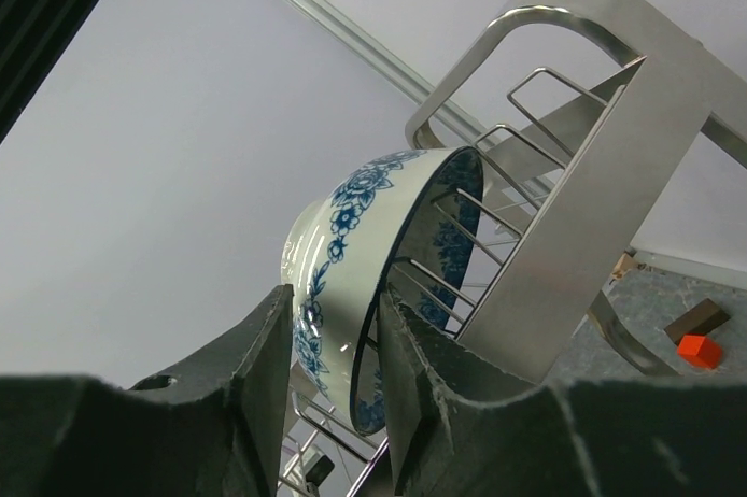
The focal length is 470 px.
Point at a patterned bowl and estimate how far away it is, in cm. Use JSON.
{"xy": [377, 225], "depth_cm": 14.3}
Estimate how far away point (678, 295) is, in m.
0.591
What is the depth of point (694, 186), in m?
0.472
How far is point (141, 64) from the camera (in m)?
0.738
